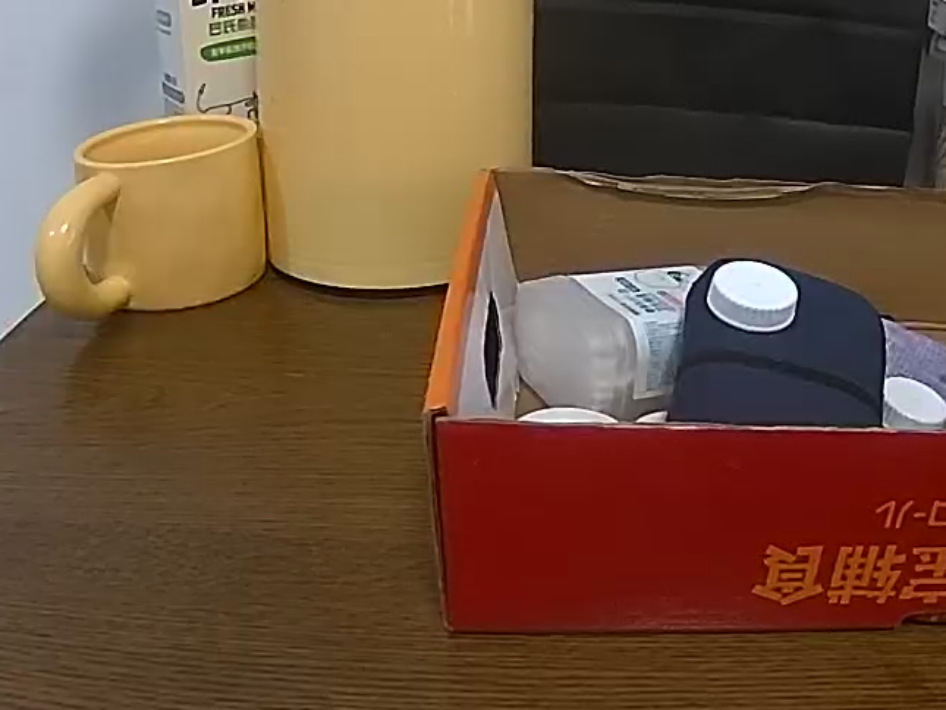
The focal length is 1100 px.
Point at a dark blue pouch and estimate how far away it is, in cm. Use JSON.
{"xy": [779, 370], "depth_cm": 34.7}
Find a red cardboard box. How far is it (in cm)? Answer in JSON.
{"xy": [874, 546], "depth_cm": 29.7}
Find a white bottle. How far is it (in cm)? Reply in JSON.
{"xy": [596, 341], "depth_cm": 38.8}
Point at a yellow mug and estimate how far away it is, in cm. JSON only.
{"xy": [156, 216], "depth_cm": 47.2}
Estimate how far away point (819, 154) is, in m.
0.62
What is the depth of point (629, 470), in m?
0.28
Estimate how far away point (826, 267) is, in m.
0.49
